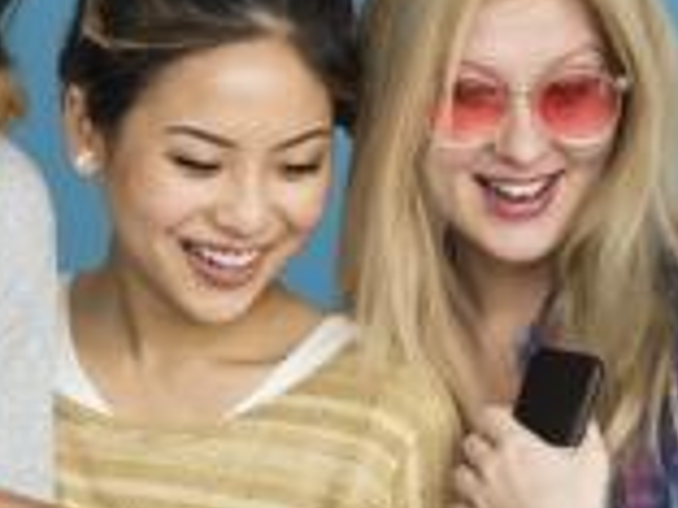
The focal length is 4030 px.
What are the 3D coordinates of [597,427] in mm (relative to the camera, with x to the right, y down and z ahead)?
(223, 150, 3475)

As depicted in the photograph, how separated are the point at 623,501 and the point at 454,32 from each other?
1.45 ft

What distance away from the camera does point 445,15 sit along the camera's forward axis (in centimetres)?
355

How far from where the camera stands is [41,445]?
3.40 metres

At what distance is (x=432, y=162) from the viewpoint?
3.57 meters

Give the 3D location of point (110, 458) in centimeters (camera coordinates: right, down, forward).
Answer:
(-20, 18, 348)

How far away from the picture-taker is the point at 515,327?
3.62 meters

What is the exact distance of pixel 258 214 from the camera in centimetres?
346

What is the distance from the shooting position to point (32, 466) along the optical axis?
3.38m

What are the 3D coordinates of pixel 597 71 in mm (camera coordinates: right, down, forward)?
(229, -162, 3577)

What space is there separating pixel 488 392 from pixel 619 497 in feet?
0.55

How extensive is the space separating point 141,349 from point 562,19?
1.55ft

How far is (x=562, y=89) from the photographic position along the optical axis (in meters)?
3.56

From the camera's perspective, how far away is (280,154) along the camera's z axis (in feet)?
11.5

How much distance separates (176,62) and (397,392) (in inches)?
13.5

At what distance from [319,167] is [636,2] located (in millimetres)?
328

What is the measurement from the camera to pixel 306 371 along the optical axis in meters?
3.53

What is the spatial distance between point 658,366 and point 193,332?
1.34 ft
